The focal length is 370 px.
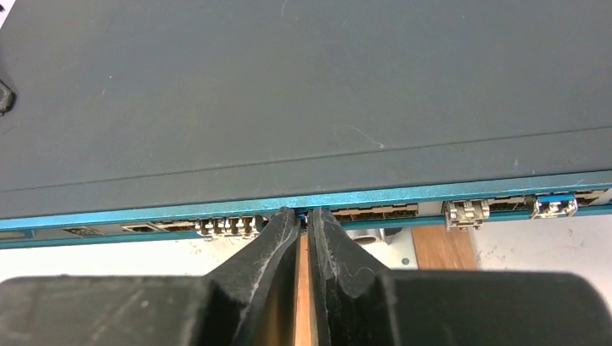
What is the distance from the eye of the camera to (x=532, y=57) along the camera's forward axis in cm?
14.3

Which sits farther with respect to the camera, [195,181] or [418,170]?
[195,181]

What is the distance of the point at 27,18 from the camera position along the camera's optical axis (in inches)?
10.10

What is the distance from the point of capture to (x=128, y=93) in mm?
198

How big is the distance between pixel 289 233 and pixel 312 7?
0.127 meters

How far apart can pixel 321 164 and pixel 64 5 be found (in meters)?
0.231

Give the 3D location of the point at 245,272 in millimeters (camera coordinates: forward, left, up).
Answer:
(80, 13, -22)

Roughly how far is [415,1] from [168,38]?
135 millimetres

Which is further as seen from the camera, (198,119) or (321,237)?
(198,119)

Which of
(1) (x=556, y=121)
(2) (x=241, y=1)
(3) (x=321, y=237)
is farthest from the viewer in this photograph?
(2) (x=241, y=1)

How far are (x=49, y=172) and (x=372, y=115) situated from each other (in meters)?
0.167

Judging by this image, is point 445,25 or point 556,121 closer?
point 556,121

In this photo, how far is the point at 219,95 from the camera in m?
0.179

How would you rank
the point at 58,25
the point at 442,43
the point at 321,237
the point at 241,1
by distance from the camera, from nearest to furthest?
the point at 321,237 < the point at 442,43 < the point at 241,1 < the point at 58,25

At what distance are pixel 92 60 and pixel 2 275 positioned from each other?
0.572 m

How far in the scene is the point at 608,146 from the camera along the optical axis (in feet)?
0.399

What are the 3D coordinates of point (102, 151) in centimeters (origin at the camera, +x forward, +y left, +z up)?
(18.6, 10.3, 1.1)

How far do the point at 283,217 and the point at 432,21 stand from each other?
111 mm

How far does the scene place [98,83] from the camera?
209 mm

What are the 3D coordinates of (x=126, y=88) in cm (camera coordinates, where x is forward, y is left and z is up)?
(20.0, 9.8, 4.6)

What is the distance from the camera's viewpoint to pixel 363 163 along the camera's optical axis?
0.144 m

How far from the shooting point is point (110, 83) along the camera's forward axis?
20.6cm

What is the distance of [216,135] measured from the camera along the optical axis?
0.170 meters
